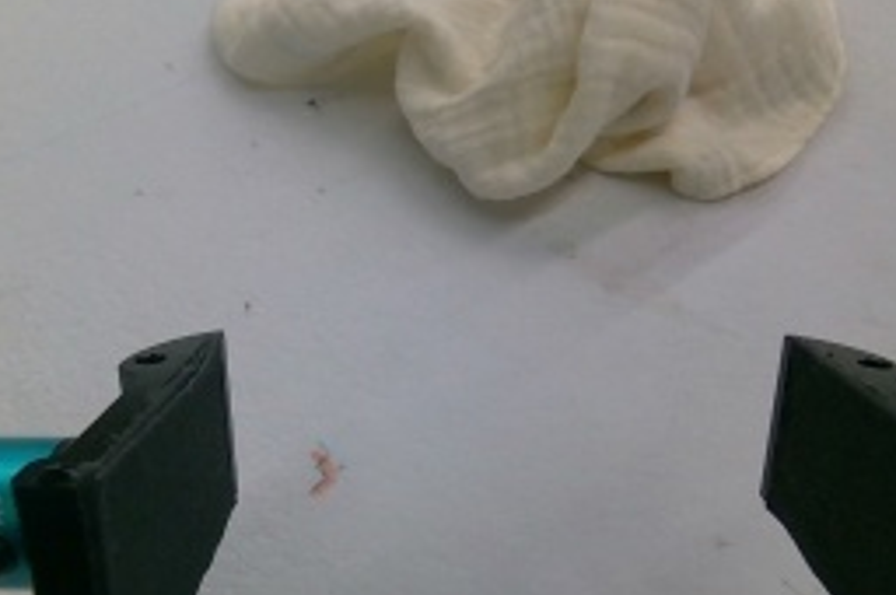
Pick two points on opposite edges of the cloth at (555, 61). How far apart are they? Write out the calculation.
Physical span ≈ 21.2 cm
Endpoints: (222, 61), (845, 61)
Apparent span = 845 - 222 = 623 px
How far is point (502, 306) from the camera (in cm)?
20.2
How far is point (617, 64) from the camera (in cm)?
20.6
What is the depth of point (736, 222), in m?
0.222
